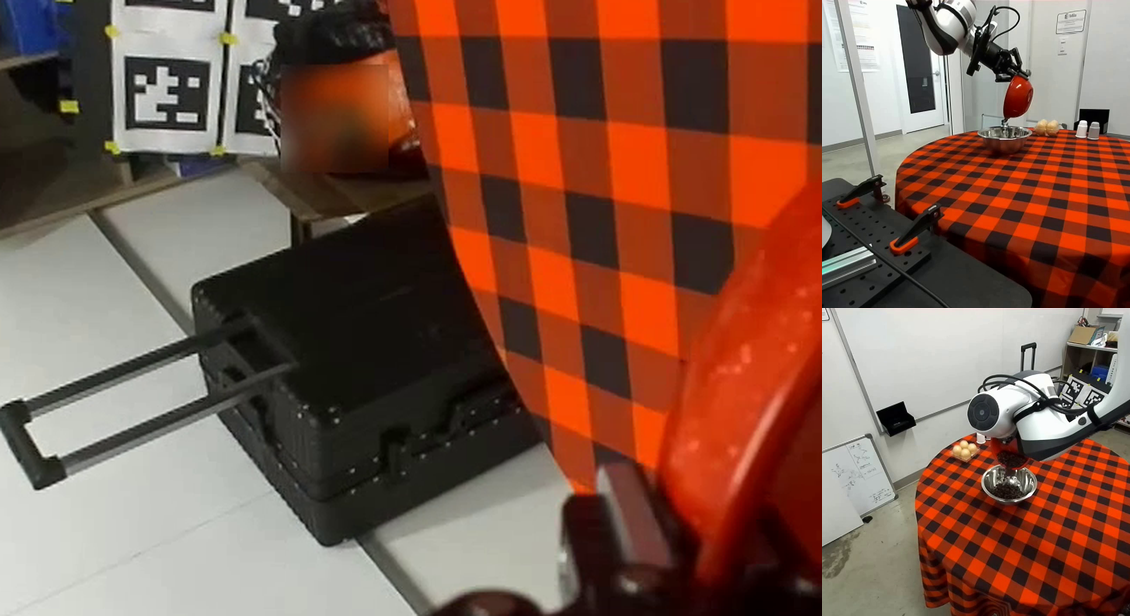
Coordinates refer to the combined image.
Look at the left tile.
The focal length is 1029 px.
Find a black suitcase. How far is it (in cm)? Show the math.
Location: (352, 376)
Opposite edges: (202, 281), (318, 541)
Span in pixels = √((318 - 202)² + (541 - 281)²) = 285 px
Physical span ≈ 46.7 cm
Distance from the camera = focal length · physical span / span in pixels = 1029 · 46.7 / 285 = 168.6 cm
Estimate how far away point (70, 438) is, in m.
1.848
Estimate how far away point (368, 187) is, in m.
1.870
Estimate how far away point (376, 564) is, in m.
1.694
